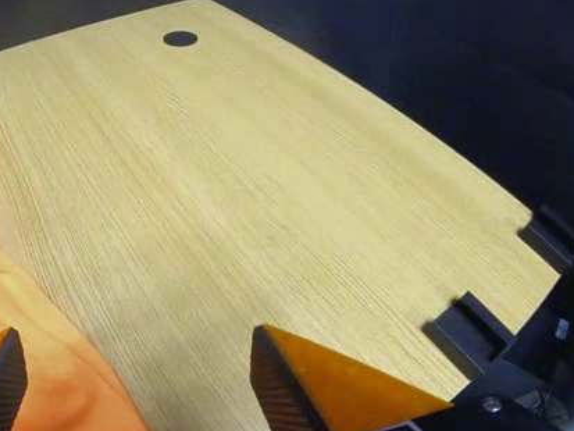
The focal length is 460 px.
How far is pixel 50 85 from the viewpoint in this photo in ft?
1.600

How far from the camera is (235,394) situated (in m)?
0.291

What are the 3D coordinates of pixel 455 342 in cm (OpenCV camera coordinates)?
(13.9, 11.2, 32.1)

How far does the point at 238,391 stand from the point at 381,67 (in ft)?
2.094

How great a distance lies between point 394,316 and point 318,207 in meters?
0.135

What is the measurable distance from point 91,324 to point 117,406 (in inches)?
3.01

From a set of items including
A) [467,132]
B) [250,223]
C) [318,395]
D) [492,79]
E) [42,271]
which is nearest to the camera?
[318,395]

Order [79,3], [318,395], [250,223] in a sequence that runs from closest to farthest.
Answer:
[318,395], [250,223], [79,3]

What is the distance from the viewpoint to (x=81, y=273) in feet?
1.073

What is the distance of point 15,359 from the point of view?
12.0 cm

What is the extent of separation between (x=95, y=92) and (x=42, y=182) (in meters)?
0.176

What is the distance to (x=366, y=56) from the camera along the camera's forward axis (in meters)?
0.730

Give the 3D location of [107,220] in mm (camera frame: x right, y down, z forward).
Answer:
(-154, 7, 367)

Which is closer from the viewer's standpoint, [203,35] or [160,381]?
[160,381]

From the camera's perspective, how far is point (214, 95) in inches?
20.33

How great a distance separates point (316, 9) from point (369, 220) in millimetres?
484

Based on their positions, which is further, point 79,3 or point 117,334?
point 79,3

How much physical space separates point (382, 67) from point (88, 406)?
706mm

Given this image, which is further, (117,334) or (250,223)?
(250,223)

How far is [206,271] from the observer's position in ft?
1.160

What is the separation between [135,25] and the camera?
0.627 metres

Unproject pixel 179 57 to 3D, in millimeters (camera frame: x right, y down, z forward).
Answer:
(-139, -246, 567)

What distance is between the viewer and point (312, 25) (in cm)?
72.5
